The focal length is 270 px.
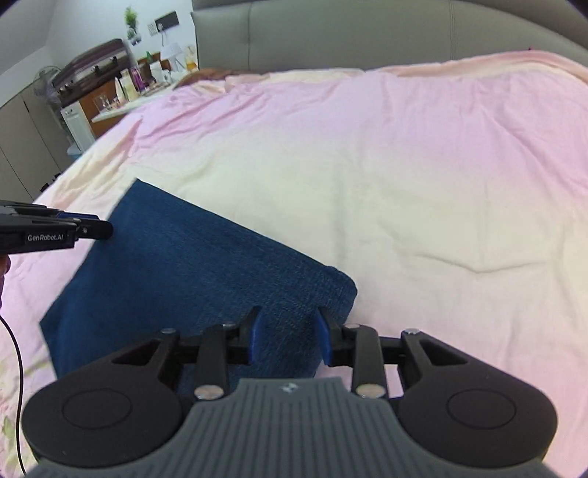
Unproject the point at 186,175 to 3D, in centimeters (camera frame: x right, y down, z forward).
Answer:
(-14.7, -10.2, 36.8)

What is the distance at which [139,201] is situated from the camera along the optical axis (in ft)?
0.74

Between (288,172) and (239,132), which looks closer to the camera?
(288,172)

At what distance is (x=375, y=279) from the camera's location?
0.736ft

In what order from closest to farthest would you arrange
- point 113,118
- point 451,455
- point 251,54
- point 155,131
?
point 451,455, point 155,131, point 251,54, point 113,118

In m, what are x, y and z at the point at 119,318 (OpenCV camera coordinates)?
(-0.128, 0.054, 0.176)

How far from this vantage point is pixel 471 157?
0.29 metres

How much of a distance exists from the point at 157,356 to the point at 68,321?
0.20m

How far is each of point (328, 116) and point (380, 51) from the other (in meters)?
0.39

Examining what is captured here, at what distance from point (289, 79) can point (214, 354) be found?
0.69 meters

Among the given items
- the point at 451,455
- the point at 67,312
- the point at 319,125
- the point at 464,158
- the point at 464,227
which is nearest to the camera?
the point at 451,455

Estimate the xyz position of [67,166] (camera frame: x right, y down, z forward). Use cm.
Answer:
(-222.8, -80.4, 203.4)

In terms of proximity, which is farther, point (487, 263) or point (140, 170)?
point (140, 170)

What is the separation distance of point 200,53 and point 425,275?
3.656 ft

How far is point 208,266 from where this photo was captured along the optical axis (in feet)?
0.58

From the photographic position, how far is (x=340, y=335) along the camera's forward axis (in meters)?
0.10

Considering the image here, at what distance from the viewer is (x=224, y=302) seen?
162 mm

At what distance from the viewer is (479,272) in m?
0.20

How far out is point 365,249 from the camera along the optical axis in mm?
244

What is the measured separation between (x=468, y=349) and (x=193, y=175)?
37.8 cm

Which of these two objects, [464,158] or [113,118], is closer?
[464,158]

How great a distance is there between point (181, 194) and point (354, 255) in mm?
236

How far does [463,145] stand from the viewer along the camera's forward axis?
30.6 cm
